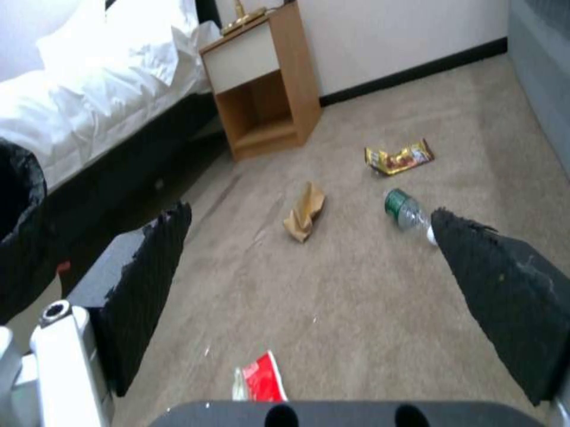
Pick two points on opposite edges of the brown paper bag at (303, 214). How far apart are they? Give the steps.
Actual size ≈ 16.3 cm
Edges: (292, 234), (320, 188)
Size in pixels = sqrt((320 - 292)^2 + (234 - 188)^2) = 54 px
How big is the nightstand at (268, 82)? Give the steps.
Actual size ≈ 49.8 cm
Edges: (215, 99), (312, 69)
Size in pixels = sqrt((312 - 215)^2 + (99 - 69)^2) = 102 px
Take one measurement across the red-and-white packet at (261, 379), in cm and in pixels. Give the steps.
Actual size ≈ 8.9 cm
Edges: (232, 388), (279, 375)
Size in pixels = sqrt((279 - 232)^2 + (388 - 375)^2) = 49 px
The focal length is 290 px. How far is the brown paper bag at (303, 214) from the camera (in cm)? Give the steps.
Depth = focal length * actual size / size in pixels = 290 * 16.3 / 54 = 87.5 cm
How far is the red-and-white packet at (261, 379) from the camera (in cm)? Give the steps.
Depth = focal length * actual size / size in pixels = 290 * 8.9 / 49 = 52.7 cm
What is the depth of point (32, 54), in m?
2.139
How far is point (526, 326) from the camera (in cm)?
7.6
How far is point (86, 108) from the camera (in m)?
0.928
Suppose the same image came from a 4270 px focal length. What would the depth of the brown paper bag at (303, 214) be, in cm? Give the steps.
Depth = focal length * actual size / size in pixels = 4270 * 16.3 / 54 = 1288.9 cm
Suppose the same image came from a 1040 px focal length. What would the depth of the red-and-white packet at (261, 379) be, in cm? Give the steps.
Depth = focal length * actual size / size in pixels = 1040 * 8.9 / 49 = 188.9 cm
